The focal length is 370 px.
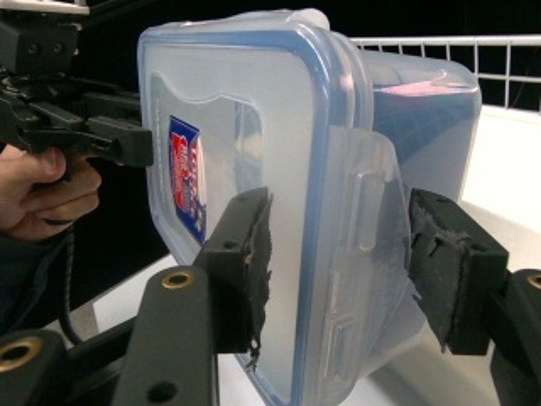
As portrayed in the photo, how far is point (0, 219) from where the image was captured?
0.952ft

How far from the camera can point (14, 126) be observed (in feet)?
0.78

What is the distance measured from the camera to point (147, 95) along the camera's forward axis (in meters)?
0.24

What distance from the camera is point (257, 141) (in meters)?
0.12

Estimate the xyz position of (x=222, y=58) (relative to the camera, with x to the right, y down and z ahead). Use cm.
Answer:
(-1.8, -5.4, 13.8)

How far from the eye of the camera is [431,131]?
122 millimetres

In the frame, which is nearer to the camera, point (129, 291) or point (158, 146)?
point (158, 146)

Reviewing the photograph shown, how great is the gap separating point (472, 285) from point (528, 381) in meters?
0.02

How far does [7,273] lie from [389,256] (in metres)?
0.33

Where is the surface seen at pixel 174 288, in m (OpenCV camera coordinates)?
(-0.016, 0.015, 0.066)

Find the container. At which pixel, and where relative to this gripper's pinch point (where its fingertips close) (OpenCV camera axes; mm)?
(267, 127), offset (-19, -28, -5)

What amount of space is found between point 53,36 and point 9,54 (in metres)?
0.03

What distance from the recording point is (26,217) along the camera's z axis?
0.30 m

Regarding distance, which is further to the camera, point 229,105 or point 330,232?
point 229,105

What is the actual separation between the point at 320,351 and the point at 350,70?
0.07m

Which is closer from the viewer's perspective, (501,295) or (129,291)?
(501,295)

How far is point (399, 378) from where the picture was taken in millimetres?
328

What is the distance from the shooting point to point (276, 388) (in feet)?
0.39
